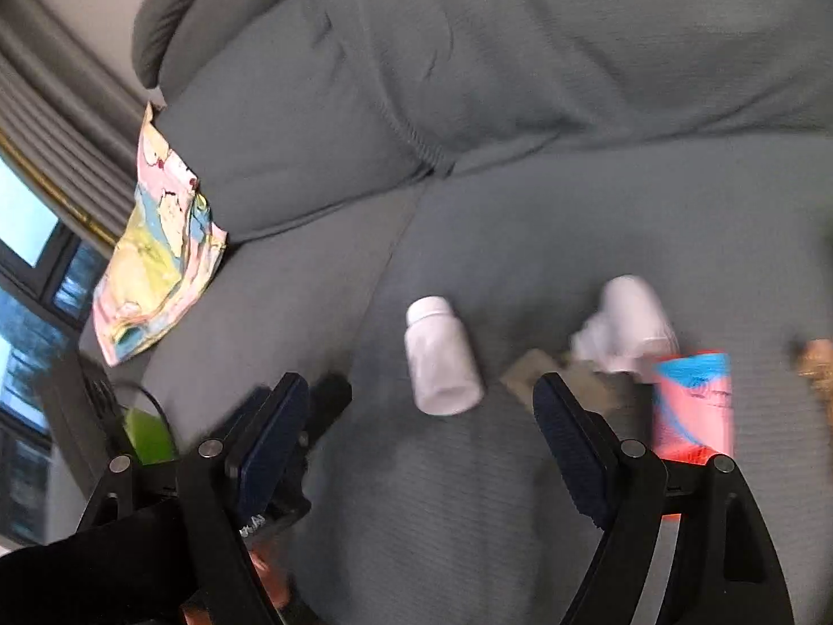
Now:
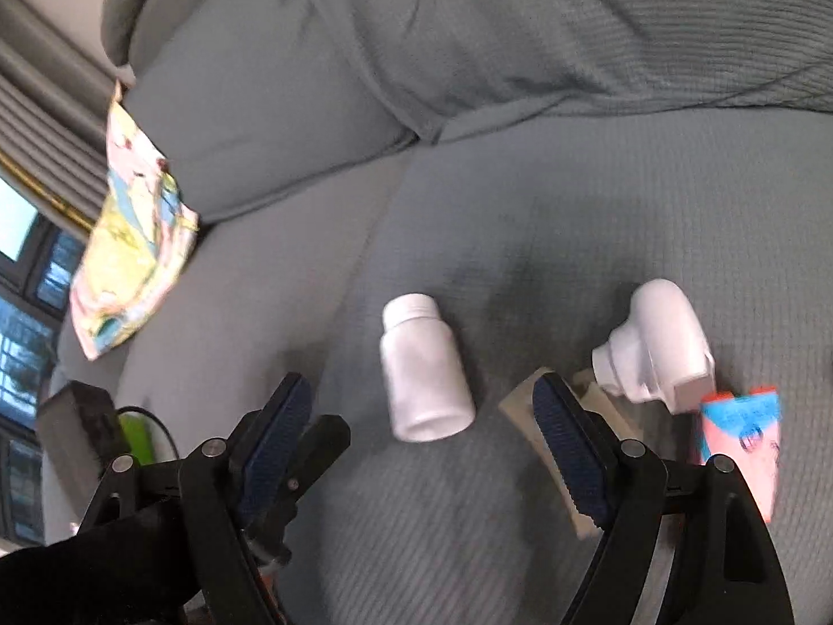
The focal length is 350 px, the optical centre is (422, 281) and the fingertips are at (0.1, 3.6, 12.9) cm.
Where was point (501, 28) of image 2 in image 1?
[505, 78]
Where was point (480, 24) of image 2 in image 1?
[487, 74]
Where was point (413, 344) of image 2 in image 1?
[431, 336]
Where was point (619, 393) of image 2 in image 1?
[599, 369]
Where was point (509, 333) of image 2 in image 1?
[510, 324]
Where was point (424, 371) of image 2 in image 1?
[441, 357]
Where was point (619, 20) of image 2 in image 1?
[603, 69]
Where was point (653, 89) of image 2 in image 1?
[634, 123]
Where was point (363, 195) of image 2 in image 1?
[384, 218]
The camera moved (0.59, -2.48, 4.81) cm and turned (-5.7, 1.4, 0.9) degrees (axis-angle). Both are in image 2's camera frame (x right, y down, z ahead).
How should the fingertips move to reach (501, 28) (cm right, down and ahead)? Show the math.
In image 1: (505, 78)
Lens distortion: too large to triangulate
Depth by eye ~ 20.5 cm
Right of the camera ~ 5.9 cm
Down from the camera ~ -18.9 cm
Offset = (right, down, depth) - fingertips = (5.9, -18.9, 20.5) - (0.1, 3.6, 12.9) = (5.8, -22.5, 7.6) cm
Between the fingers? no
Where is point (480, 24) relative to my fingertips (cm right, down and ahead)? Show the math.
In image 1: (487, 74)
Lens distortion: too large to triangulate
Depth by eye ~ 20.8 cm
Right of the camera ~ 4.4 cm
Down from the camera ~ -19.4 cm
Offset = (right, down, depth) - fingertips = (4.4, -19.4, 20.8) - (0.1, 3.6, 12.9) = (4.3, -23.0, 7.9) cm
Between the fingers? no
